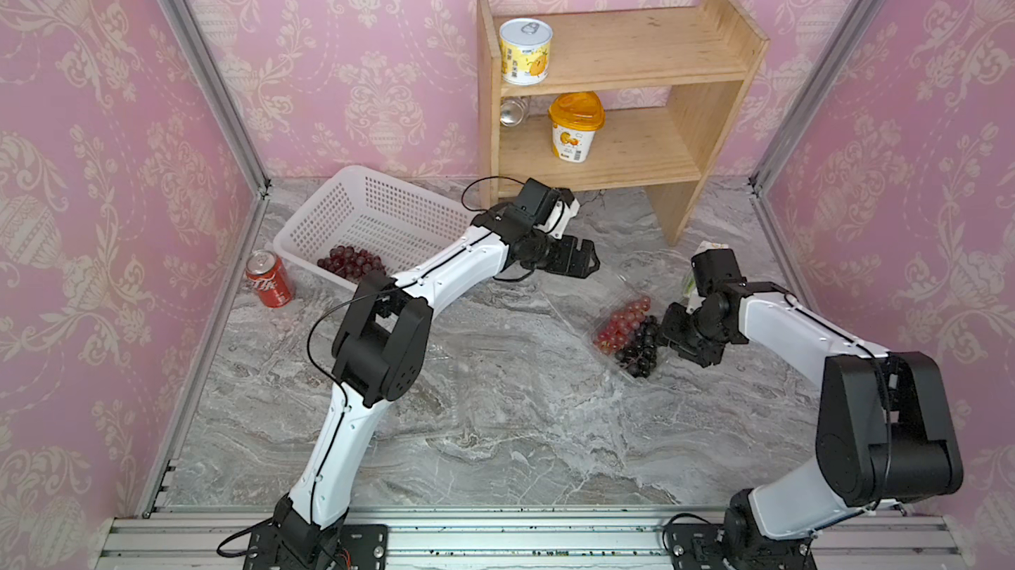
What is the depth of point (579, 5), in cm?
94.0
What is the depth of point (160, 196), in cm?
90.7
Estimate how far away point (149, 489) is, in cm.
86.2
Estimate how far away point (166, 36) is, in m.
0.915
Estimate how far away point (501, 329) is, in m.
0.991
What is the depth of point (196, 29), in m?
0.954
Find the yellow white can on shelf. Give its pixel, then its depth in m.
(525, 43), 0.716 m
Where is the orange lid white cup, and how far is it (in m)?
(575, 117), 0.895 m
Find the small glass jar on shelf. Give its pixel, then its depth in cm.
(513, 109), 96.5 cm
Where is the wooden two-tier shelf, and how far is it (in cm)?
(646, 102), 110.0 cm
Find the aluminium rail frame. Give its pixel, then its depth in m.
(609, 566), 0.745 m
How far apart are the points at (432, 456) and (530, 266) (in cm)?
34.5
